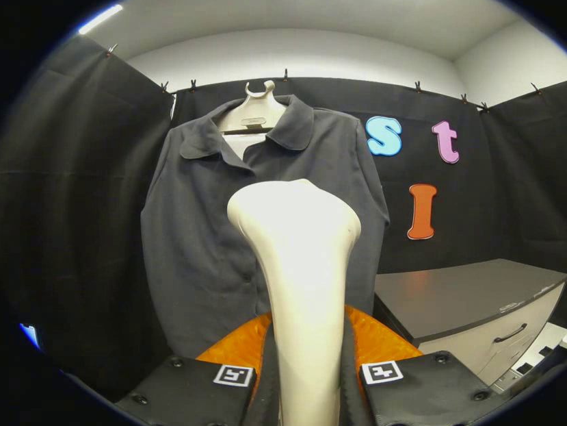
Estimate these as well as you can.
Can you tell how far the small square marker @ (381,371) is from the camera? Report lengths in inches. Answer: Approximately 2.2 inches
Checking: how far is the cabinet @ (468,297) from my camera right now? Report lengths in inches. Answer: Approximately 12.4 inches
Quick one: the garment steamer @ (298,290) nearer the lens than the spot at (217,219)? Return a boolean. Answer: True
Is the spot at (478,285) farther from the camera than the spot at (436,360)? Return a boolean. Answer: True
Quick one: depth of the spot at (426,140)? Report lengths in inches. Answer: Approximately 40.2 inches
